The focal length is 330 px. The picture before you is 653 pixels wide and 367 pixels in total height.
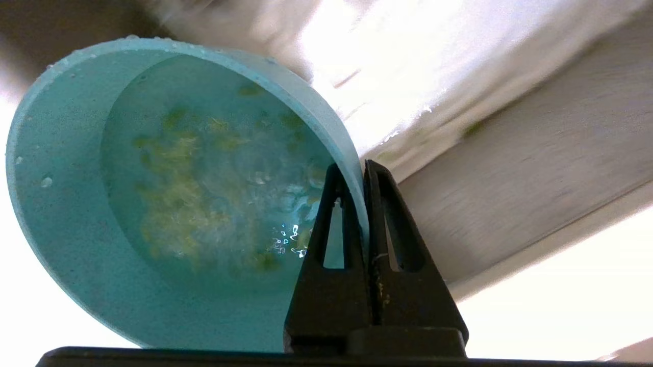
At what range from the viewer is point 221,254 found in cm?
18.5

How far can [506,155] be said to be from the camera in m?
0.313

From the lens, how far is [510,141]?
1.058ft

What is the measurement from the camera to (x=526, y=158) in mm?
292

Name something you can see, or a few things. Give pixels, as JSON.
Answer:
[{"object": "bowl", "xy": [168, 193]}]
